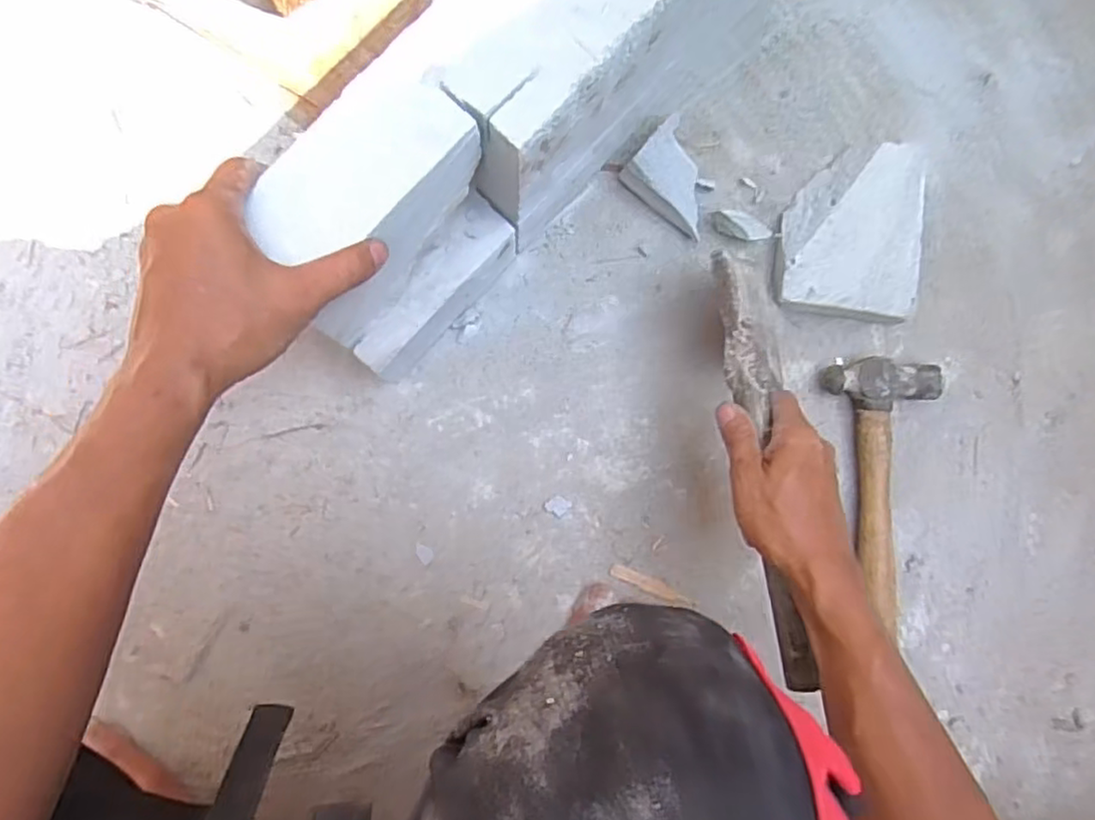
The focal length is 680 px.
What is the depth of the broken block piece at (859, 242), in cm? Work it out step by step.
Edges: (883, 142), (883, 321)
Real size ≈ 15.8 cm
Apparent size = 321 - 142 = 179 px
Depth = focal length × real size / apparent size = 680 × 15.8 / 179 = 60.0 cm
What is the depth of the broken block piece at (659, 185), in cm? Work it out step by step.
Edges: (677, 114), (677, 229)
Real size ≈ 10.0 cm
Apparent size = 229 - 114 = 115 px
Depth = focal length × real size / apparent size = 680 × 10.0 / 115 = 59.1 cm
